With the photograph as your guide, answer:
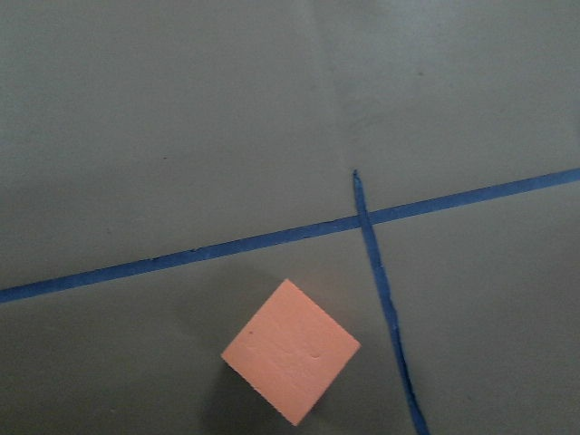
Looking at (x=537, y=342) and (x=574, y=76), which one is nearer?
(x=537, y=342)

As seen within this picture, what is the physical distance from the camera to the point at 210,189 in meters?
0.330

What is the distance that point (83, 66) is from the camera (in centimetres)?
34.6

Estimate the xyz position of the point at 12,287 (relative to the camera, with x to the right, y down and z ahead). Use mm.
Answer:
(-208, 51, 315)

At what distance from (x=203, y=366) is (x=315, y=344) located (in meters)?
0.102

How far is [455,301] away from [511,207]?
3.47 inches

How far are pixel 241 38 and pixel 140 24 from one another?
0.281 ft

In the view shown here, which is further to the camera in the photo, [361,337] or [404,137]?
[404,137]

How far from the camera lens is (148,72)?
346 mm

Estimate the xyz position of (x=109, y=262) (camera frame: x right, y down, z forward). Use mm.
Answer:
(-137, 32, 319)

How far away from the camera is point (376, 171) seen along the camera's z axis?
33.4cm

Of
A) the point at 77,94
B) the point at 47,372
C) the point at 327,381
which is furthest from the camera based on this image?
the point at 77,94

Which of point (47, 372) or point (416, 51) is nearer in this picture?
point (47, 372)

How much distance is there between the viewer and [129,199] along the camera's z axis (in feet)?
1.074

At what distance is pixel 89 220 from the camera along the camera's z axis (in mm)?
324

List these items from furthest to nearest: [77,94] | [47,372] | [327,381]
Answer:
[77,94], [47,372], [327,381]

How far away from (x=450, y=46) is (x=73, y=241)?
34.3 centimetres

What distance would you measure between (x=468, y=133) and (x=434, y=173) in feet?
0.148

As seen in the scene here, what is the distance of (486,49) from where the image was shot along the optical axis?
355 mm

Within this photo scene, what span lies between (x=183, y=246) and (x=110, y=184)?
0.252 ft

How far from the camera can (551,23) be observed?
0.361m

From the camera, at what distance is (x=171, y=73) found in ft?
1.135

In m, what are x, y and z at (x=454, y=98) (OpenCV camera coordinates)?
(0.135, -0.100, 0.347)
